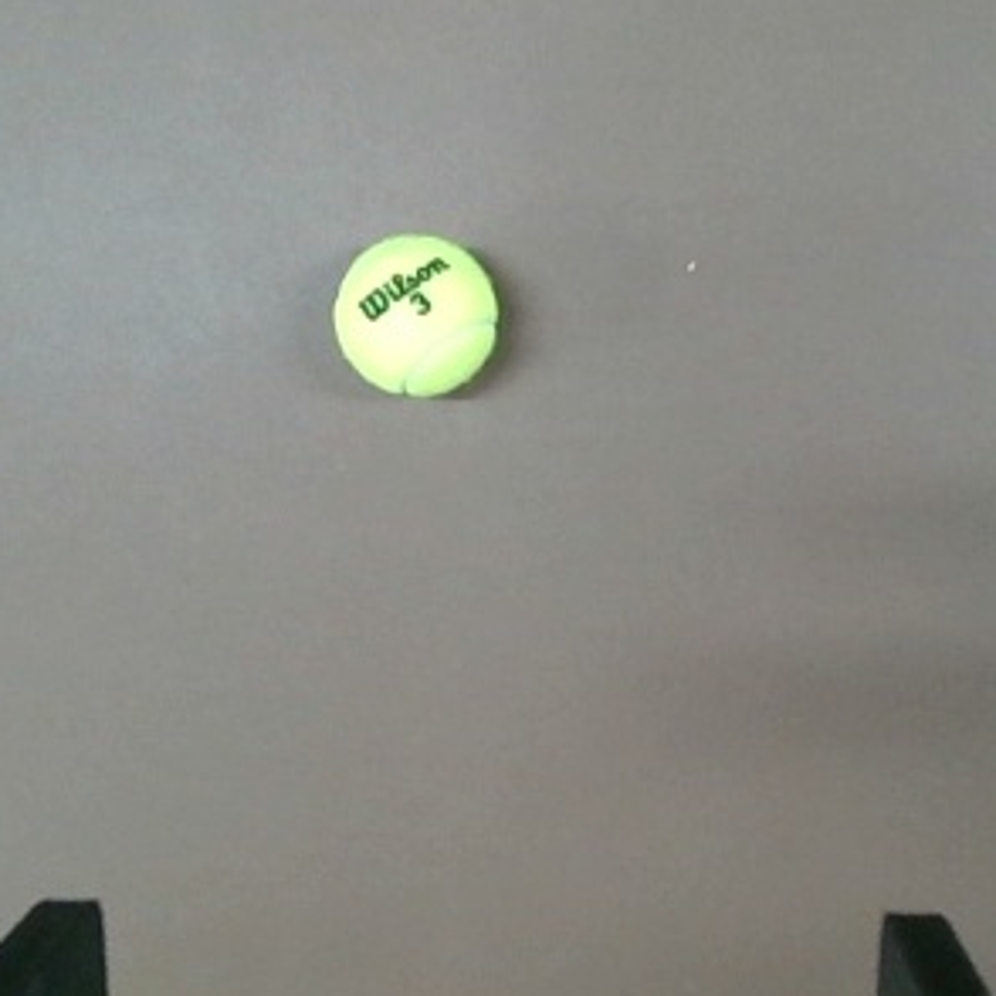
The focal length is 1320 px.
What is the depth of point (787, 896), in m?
0.62
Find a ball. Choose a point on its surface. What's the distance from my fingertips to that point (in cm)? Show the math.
Where the fingertips would meet: pixel (494, 985), depth ≈ 16.4 cm
Ball: pixel (418, 303), depth ≈ 53.6 cm
Forward = object depth − fingertip depth = 53.6 − 16.4 = 37.2 cm
Right of the fingertips ≈ -5.4 cm
Down from the fingertips ≈ -13.8 cm
Distance = √(forward² + right² + down²) = √(37.2² + (-5.4)² + (-13.8)²) = 40.0 cm
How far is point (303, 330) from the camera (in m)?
0.60
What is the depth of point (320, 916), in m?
0.62
